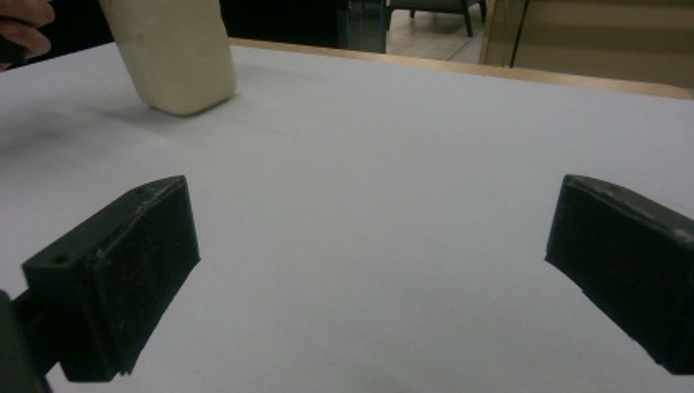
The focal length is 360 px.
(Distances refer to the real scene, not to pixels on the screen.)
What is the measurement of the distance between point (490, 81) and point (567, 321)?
293mm

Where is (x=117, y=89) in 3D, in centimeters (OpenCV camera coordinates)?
(-27.3, -12.7, 42.1)

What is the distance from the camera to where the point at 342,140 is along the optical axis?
0.292 m

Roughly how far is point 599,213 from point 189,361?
0.512 feet

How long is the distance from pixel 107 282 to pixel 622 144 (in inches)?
12.63

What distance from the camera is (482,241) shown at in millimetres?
193

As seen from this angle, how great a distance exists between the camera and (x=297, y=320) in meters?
0.162

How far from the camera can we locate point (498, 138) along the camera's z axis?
0.919 feet

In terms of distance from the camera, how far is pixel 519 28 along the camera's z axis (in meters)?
1.346

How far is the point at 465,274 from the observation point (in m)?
0.176

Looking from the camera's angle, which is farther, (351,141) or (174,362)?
(351,141)

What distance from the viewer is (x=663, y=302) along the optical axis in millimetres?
64

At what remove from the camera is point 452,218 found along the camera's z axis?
0.685 ft

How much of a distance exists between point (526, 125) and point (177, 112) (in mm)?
314

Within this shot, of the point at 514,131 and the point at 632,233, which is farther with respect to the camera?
the point at 514,131

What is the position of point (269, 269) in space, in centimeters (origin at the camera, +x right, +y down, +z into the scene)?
(-4.1, 3.9, 18.7)

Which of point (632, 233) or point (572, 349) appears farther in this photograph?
point (572, 349)

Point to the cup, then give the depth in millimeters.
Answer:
[175, 56], 309 millimeters
